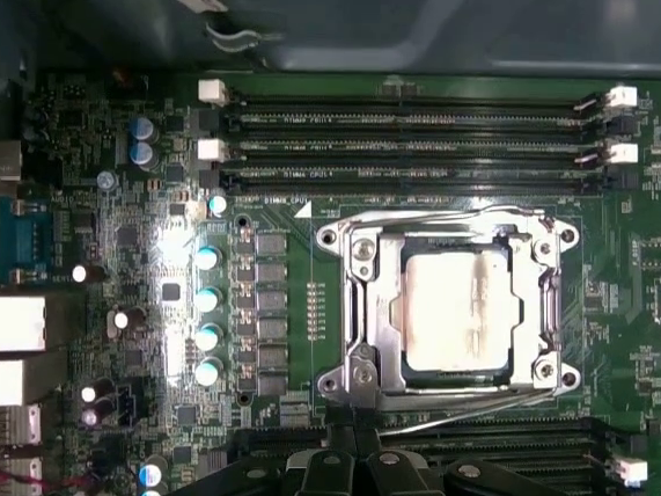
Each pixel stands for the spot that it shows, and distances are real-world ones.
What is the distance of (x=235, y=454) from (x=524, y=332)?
0.383 ft

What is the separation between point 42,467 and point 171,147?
0.121 m

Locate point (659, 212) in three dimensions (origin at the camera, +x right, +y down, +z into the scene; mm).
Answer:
(134, -14, 186)

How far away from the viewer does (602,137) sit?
17.3 centimetres

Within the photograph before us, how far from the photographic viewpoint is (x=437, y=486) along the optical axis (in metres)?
0.104

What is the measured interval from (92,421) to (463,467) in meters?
0.125

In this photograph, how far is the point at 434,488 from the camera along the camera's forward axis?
0.102 meters

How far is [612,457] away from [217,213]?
0.174m

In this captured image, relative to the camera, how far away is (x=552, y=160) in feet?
0.590

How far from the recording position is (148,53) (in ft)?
0.531

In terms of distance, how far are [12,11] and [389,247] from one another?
0.135m

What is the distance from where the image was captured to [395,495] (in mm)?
95

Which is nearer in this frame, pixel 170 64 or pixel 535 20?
pixel 535 20

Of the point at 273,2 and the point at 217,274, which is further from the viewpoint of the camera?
the point at 217,274

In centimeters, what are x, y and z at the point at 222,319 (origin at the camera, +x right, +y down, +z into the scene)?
(-4.1, 2.7, 17.3)

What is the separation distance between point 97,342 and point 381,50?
151 millimetres

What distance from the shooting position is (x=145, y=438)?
0.170 meters

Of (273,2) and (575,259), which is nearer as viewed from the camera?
(273,2)

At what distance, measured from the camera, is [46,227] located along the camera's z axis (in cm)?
16.8

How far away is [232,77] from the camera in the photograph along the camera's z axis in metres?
0.175

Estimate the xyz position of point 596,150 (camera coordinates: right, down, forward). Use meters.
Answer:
(0.101, -0.037, 0.173)
